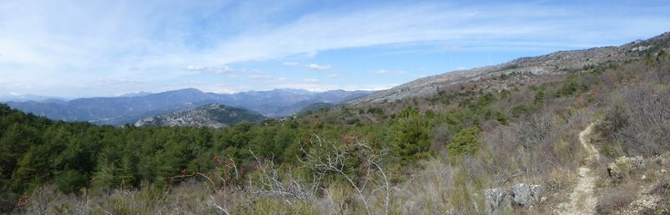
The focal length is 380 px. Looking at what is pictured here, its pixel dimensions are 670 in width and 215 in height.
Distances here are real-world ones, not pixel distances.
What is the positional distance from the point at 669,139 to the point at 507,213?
6.08m

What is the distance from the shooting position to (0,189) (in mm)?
22283

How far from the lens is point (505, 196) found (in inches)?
242

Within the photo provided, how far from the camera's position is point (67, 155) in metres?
28.9

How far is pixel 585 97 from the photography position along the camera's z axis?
100 feet

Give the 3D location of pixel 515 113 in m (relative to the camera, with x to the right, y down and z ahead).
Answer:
(15.07, 0.49, 32.59)

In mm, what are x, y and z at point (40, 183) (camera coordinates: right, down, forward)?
(-19091, 4921, 24294)

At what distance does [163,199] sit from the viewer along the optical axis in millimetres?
7468

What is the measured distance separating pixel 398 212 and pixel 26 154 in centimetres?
3167

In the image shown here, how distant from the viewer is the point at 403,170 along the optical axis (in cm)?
2298

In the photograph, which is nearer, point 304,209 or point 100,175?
point 304,209

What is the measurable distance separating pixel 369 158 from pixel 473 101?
5839 centimetres

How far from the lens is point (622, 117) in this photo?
40.8 ft

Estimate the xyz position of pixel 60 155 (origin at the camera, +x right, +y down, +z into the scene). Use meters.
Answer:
(-21.02, 3.65, 28.73)

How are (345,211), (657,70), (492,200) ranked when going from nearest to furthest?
(345,211)
(492,200)
(657,70)

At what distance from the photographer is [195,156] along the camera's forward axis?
34735 mm

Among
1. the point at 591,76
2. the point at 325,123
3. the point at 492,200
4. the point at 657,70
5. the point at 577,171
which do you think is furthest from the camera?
the point at 325,123

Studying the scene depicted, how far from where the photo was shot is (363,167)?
809cm

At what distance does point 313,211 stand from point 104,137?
138 feet

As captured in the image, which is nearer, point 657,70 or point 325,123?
point 657,70

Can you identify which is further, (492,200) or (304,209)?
(492,200)

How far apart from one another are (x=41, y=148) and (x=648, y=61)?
51210 millimetres

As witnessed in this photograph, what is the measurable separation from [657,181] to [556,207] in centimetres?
137
